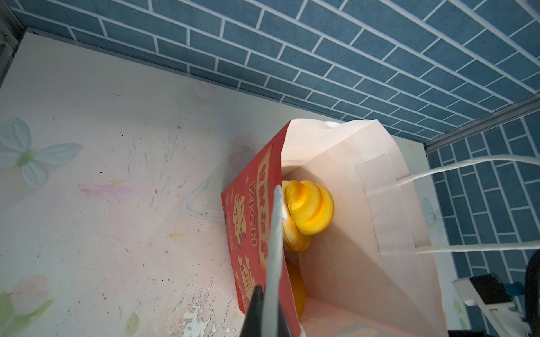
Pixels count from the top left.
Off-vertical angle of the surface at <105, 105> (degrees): 90°
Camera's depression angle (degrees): 59°
